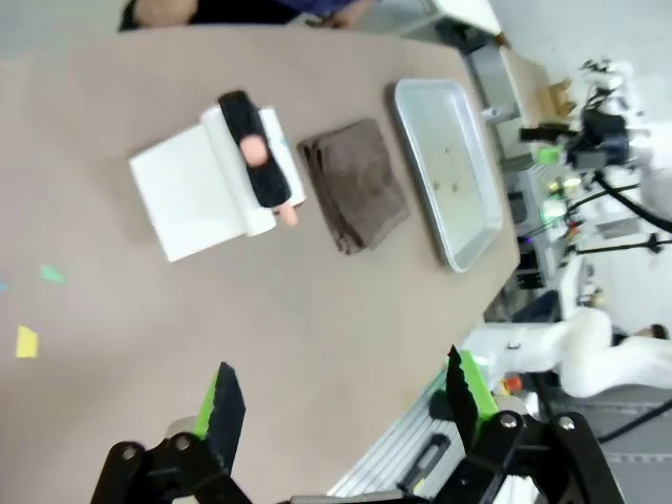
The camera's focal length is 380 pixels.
By my estimate, point (526, 45) is 3.00 metres from the camera.
From the camera's viewpoint, the farther of point (242, 69) and point (333, 269) is point (333, 269).
The camera depth at the table at pixel (316, 316) is 0.45 metres.
The camera depth at point (225, 291) is 0.37 metres.
The Euclidean distance from point (103, 24) to the table at pixel (316, 316) measures 0.41 metres.
